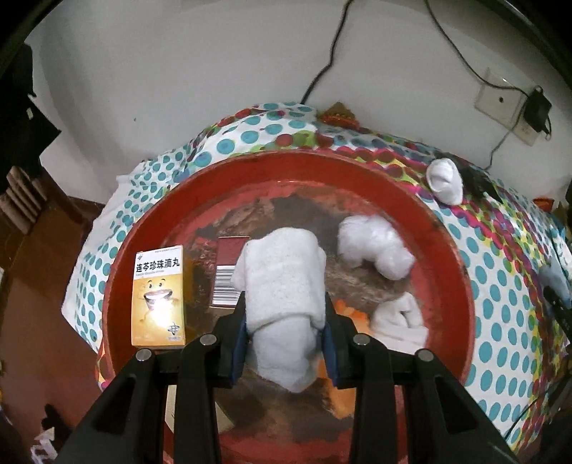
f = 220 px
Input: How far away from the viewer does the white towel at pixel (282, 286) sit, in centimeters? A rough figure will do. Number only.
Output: 10
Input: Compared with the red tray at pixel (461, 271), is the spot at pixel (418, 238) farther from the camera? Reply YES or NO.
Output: YES
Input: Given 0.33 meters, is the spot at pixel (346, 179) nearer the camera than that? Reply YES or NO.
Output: YES
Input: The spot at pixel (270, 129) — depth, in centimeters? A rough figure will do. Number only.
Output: 28
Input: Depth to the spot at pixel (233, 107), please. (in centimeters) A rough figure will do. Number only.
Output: 36
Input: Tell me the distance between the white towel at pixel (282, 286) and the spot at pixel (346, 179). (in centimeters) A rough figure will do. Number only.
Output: 18
